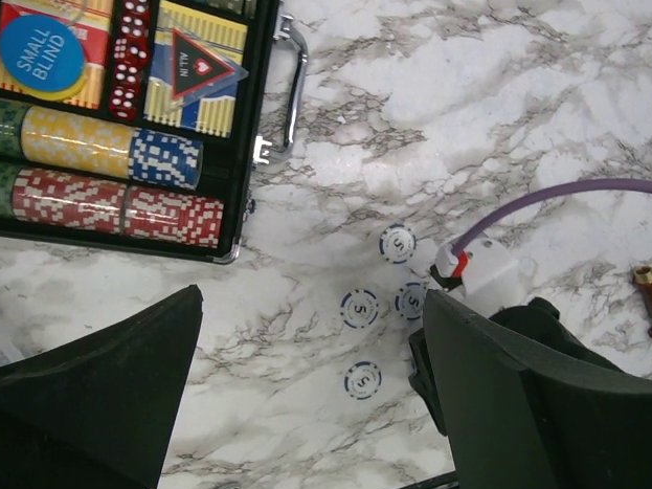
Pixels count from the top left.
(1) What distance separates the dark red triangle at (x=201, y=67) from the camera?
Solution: 314 mm
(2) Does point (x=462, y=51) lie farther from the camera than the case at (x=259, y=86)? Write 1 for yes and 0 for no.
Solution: 1
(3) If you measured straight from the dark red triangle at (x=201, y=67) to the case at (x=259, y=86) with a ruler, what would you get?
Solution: 45 mm
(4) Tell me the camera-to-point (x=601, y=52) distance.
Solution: 466 mm
